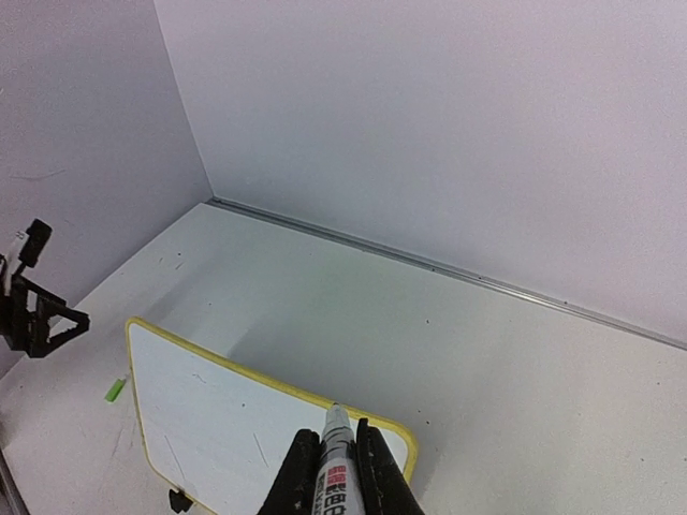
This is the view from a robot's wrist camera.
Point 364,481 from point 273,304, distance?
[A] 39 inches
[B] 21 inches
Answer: [B]
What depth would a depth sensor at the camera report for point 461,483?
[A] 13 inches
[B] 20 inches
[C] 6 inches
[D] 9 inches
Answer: [A]
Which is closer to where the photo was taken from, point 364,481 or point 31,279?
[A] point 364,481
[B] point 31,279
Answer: [A]
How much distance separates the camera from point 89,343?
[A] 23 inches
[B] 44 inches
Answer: [A]
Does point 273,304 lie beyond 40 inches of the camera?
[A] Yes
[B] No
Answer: [B]
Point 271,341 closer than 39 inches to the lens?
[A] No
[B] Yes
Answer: [B]
